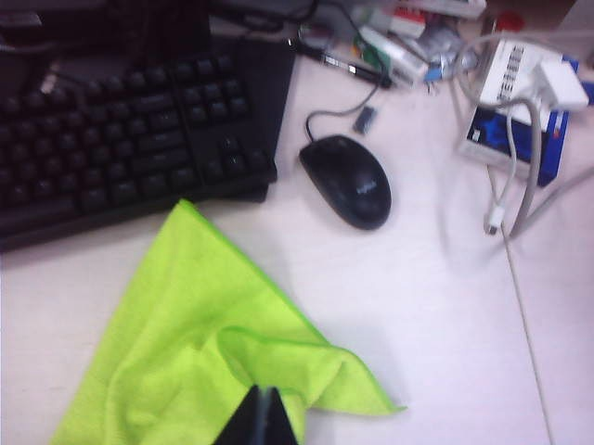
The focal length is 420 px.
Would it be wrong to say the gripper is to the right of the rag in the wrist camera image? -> No.
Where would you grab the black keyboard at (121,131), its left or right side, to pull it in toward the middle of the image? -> Right.
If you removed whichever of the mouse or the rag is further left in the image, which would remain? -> The mouse.
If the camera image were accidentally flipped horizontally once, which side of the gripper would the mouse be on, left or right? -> Left.
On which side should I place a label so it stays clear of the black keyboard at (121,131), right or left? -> Right.
